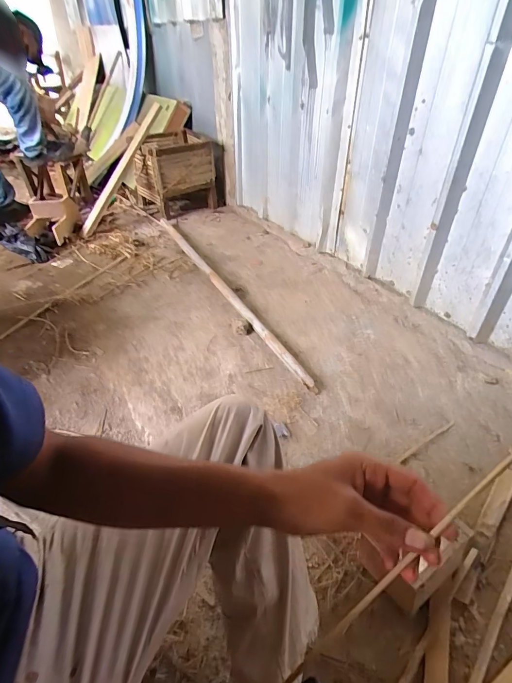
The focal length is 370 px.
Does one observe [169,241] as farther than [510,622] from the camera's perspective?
Yes

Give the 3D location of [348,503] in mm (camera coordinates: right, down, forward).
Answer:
(70, 122, 283)

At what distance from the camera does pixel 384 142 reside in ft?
4.20

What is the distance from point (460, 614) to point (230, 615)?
1.386 ft

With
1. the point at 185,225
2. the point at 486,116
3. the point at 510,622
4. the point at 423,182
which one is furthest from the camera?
the point at 185,225

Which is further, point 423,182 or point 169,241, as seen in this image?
point 169,241

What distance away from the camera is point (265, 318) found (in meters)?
1.40

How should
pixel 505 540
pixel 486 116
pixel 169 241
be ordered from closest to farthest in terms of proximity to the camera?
pixel 505 540 < pixel 486 116 < pixel 169 241

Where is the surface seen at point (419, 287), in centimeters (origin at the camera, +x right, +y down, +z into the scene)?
(59.6, -19.7, 136.2)

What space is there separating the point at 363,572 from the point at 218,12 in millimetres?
2446

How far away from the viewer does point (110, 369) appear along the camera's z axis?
3.926 feet

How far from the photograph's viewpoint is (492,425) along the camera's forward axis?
96.4 centimetres

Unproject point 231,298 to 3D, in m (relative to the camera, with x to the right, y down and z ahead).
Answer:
(-0.094, -0.166, 1.465)

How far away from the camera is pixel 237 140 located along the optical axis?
2.15m

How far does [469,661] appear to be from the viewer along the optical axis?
0.60 meters

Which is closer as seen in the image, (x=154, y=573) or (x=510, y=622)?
(x=154, y=573)

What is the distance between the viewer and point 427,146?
3.804ft

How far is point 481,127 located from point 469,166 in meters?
0.10

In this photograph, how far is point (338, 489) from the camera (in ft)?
0.95

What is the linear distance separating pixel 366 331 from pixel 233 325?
46.3 centimetres

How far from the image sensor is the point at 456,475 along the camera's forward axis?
87.7cm

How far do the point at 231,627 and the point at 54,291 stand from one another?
1.43 meters

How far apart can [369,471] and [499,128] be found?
3.713 feet
